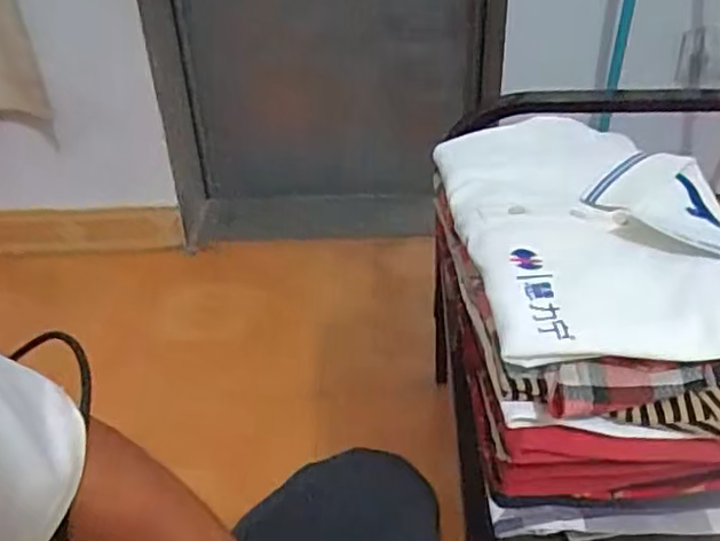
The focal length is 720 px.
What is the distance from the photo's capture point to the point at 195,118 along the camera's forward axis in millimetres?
1831

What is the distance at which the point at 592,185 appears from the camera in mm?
603

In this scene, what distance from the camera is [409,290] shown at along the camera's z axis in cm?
143.7

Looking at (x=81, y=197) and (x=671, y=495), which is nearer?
(x=671, y=495)

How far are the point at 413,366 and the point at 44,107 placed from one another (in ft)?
2.81

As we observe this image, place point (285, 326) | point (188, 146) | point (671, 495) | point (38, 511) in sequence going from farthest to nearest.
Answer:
point (188, 146) > point (285, 326) > point (671, 495) > point (38, 511)

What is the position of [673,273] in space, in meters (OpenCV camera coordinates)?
(0.216, 0.002, 0.487)

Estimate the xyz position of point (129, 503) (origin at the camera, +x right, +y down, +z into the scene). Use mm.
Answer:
(-121, 123, 390)

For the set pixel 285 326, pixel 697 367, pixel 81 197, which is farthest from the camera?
pixel 81 197

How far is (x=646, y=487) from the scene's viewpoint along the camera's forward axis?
20.76 inches

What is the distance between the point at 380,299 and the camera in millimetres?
1432

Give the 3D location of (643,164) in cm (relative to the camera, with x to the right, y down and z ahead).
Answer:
(25.2, -9.4, 62.8)

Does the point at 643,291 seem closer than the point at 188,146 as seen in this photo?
Yes

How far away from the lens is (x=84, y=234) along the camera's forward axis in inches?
65.34

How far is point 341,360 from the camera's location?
1391 mm

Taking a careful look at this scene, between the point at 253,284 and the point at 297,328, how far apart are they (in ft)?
0.47

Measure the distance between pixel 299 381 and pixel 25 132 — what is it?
72.5cm

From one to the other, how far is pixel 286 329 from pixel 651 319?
1.05m

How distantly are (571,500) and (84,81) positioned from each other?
1.35 m

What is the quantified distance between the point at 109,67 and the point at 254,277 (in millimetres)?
515

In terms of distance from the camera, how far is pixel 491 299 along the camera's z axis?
1.580 ft

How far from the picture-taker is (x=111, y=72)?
150.3cm
